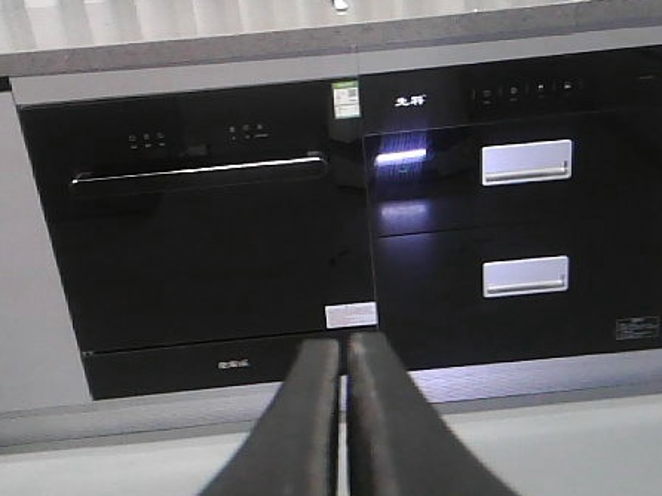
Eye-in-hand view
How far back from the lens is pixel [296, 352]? 149.9 centimeters
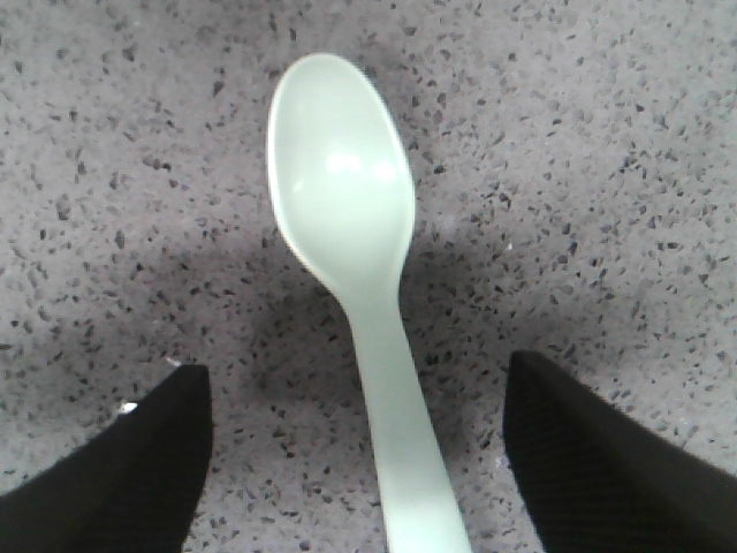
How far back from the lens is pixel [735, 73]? 16.0 centimeters
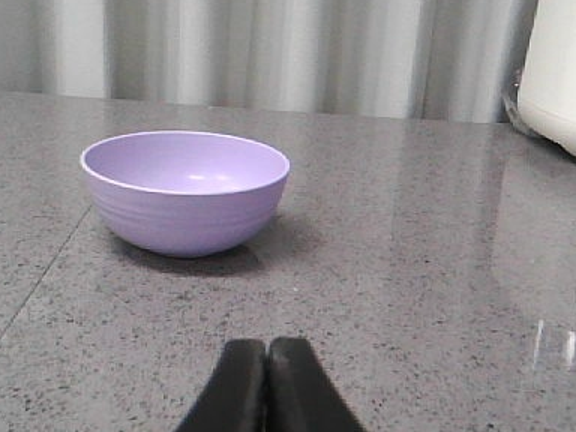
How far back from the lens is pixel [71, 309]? 40.6 centimeters
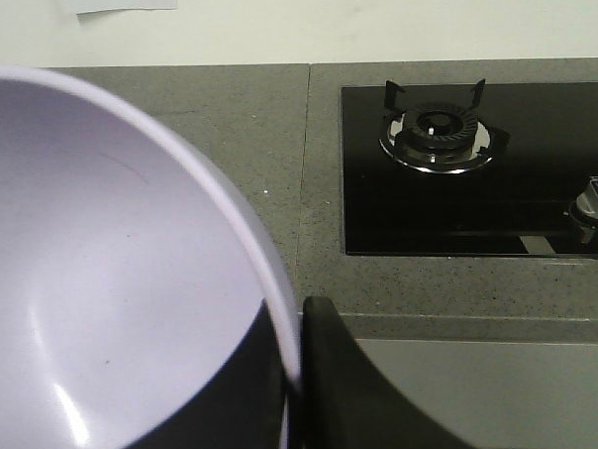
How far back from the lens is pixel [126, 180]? 14.2 centimeters
